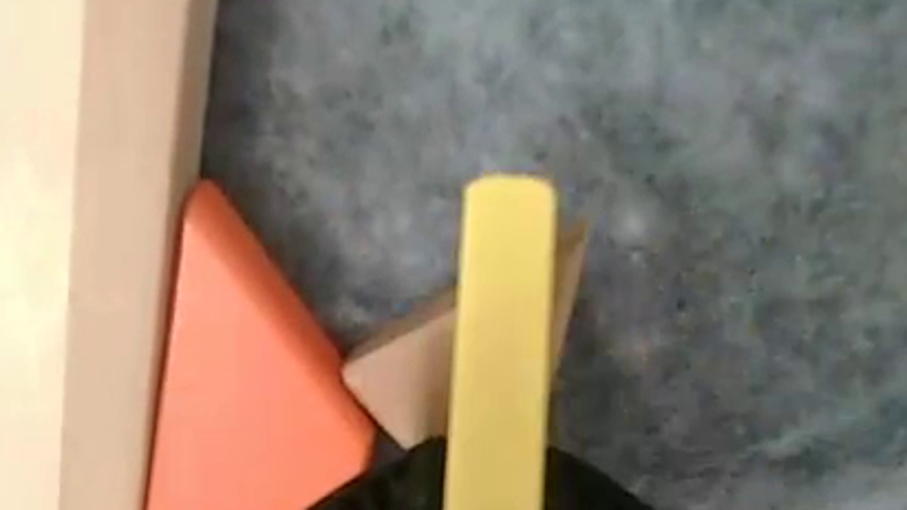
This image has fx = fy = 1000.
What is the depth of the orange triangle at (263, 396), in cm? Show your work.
True span ~ 2.3 cm
Edges: (163, 386), (360, 406)
Span in pixels = sqrt((360 - 163)**2 + (406 - 386)**2) = 198 px
Depth = focal length * true span / span in pixels = 1000 * 2.3 / 198 = 11.6 cm
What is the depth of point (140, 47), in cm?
9.9
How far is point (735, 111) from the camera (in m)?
0.109
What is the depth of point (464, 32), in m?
0.106
